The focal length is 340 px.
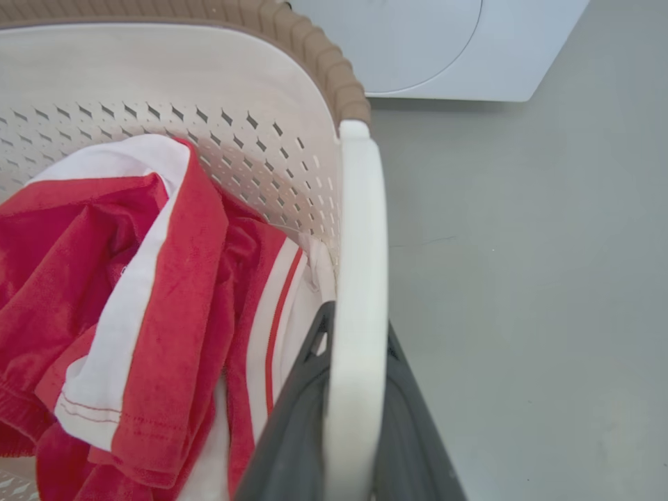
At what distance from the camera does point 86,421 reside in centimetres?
14.1

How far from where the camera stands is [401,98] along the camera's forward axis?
28.7cm

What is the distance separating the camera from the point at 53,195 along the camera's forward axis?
171 millimetres

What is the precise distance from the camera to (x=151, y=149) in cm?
17.6

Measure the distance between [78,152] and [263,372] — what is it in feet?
0.48

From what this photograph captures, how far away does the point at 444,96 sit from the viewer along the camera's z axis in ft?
0.87

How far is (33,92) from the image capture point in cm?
16.0

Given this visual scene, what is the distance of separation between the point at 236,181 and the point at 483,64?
181 millimetres

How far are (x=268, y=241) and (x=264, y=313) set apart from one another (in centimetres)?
4.1

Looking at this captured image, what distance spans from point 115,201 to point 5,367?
0.312 ft

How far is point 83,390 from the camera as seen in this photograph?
143 mm

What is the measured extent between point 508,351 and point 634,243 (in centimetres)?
12.2

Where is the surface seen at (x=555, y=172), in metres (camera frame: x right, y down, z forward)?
(0.167, -0.060, 0.256)

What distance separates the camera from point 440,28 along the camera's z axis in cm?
21.3

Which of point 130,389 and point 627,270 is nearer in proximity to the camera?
point 130,389

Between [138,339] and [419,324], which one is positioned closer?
[138,339]

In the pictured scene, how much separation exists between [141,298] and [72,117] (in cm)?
9.8

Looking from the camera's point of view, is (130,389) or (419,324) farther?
(419,324)

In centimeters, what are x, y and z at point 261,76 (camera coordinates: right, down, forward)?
(-2.8, -6.7, 13.7)

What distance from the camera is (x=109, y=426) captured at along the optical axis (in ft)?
0.46

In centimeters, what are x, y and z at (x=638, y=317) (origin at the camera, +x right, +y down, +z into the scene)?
(21.0, 4.6, 22.3)
